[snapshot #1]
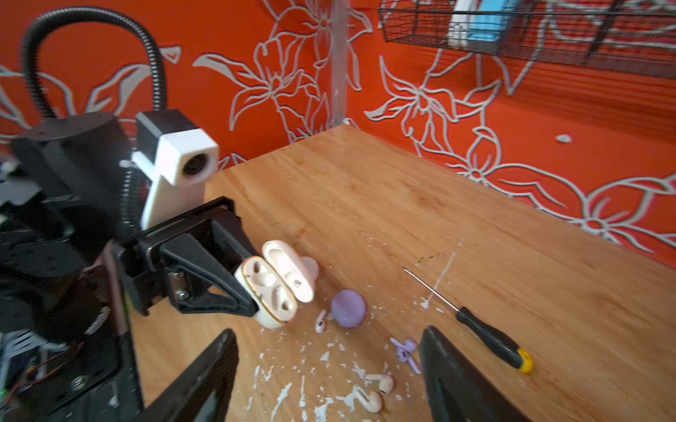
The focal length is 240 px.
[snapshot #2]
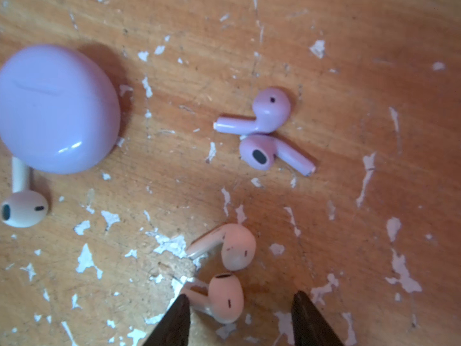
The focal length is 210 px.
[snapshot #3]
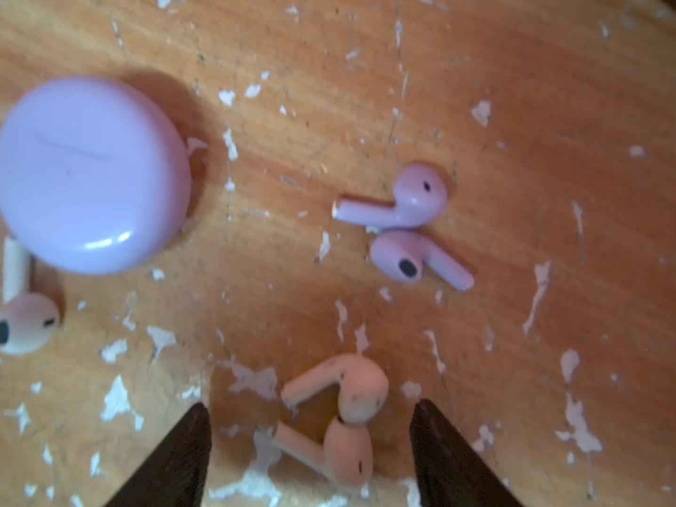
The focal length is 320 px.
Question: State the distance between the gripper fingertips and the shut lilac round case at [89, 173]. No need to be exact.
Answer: I estimate 3 inches.

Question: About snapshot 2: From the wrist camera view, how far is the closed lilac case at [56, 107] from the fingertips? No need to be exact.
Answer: Looks like 4 inches.

